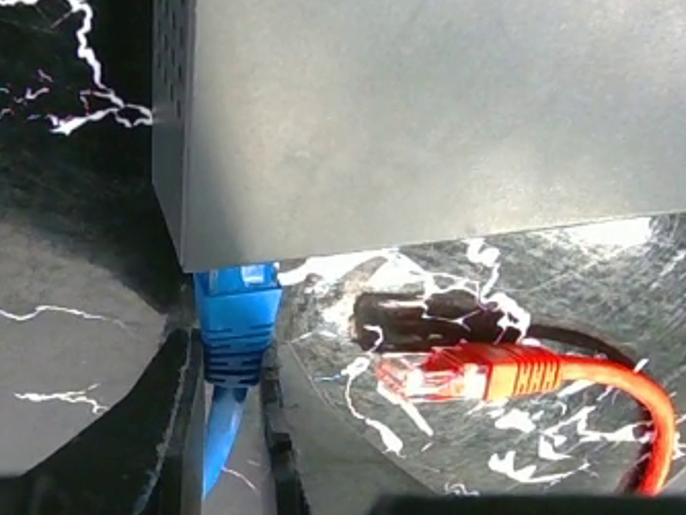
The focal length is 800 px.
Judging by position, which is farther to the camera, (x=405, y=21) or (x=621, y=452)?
(x=621, y=452)

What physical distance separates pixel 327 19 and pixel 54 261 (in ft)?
0.224

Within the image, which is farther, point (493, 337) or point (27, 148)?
point (493, 337)

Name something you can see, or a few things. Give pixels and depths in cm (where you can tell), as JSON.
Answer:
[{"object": "blue plug", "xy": [237, 319], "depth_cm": 13.4}, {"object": "blue cable", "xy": [212, 456]}, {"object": "red plug", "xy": [475, 374], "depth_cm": 18.4}]

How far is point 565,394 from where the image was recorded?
222 millimetres

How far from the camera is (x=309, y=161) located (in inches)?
4.24

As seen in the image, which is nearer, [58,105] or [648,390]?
[58,105]

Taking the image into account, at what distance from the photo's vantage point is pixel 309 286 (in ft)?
0.529

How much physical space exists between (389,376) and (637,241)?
64 mm

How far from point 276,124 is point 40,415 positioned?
9.1 cm

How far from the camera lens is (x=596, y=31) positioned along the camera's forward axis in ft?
0.370

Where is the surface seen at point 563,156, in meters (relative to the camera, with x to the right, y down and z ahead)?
(0.033, -0.015, 0.126)

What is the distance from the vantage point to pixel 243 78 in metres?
0.096

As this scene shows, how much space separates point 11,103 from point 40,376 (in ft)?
0.196

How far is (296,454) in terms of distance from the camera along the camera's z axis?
0.089m

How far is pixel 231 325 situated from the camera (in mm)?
135

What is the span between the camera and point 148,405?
10.1 cm

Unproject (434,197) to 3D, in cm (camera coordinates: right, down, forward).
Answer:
(1.3, -0.9, 12.1)
